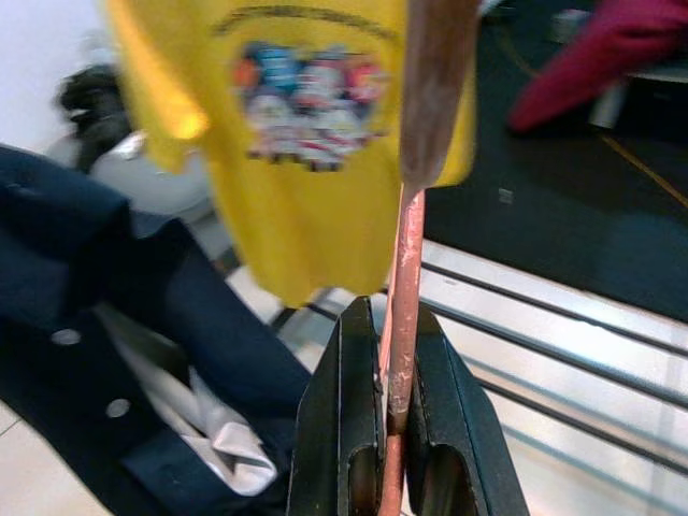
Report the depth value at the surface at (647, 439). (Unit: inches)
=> approximately 28.8 in
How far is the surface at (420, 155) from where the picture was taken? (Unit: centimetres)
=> approximately 6.9 cm
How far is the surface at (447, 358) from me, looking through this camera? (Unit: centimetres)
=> approximately 8.1 cm
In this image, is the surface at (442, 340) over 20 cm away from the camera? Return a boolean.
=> false
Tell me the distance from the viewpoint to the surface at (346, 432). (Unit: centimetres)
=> approximately 6.7 cm
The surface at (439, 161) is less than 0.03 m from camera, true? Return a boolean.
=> false
